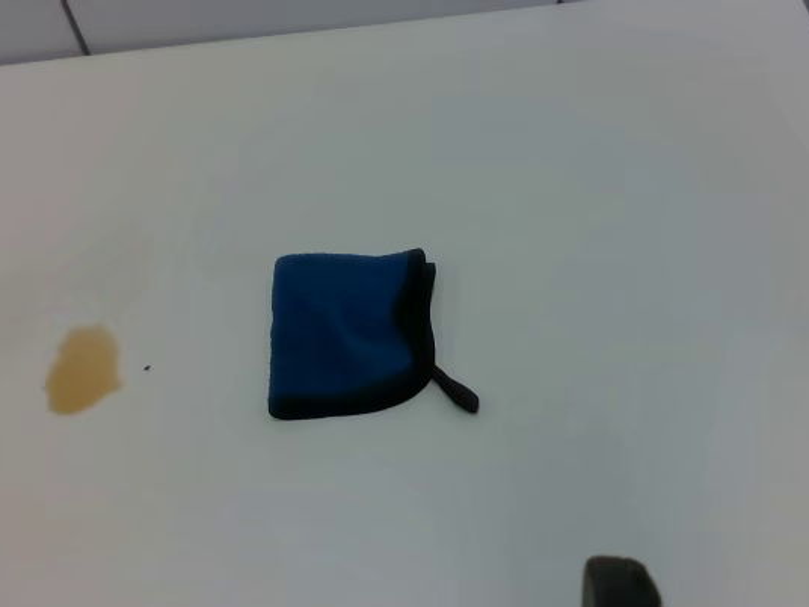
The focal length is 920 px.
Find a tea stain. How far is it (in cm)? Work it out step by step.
Pixel: (82, 370)
Opposite edges: (49, 371), (118, 367)
Apparent span = sqrt((118 - 49)^2 + (371 - 367)^2) = 69 px
Physical span ≈ 4.6 cm
Distance from the camera = focal length * physical span / apparent span = 920 * 4.6 / 69 = 61.3 cm
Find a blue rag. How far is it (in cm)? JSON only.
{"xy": [344, 337], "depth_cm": 59.7}
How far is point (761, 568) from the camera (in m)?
0.495
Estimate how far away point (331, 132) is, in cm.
72.2
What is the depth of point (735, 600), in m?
0.486
